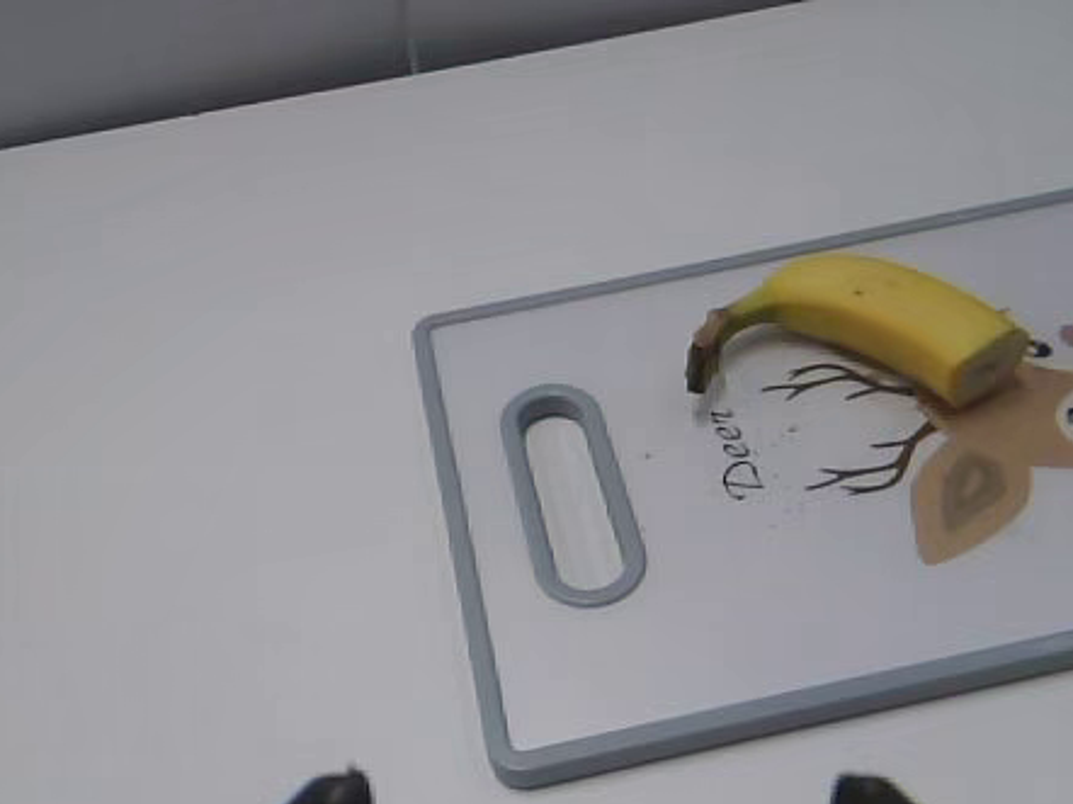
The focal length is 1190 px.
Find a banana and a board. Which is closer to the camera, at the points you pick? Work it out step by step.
Banana: pixel (877, 309), depth ≈ 45.3 cm
Board: pixel (765, 581), depth ≈ 41.1 cm
Depths: 41.1 < 45.3
Closer to the camera: board
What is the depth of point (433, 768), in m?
0.380
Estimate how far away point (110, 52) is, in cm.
63.2
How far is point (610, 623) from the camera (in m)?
0.405
